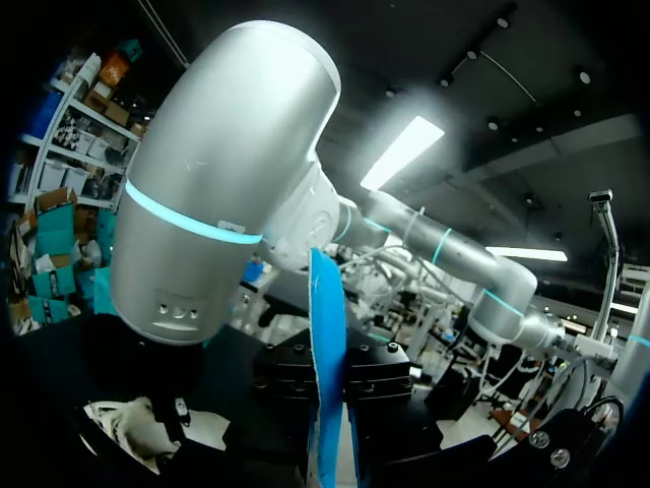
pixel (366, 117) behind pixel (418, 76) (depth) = 3.1 feet
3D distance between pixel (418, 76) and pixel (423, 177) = 6.0 feet
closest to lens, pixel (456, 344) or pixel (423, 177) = Pixel (456, 344)
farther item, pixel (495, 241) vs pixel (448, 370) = Pixel (495, 241)
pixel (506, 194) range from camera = 7.4 feet
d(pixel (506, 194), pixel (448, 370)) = 8.1 feet
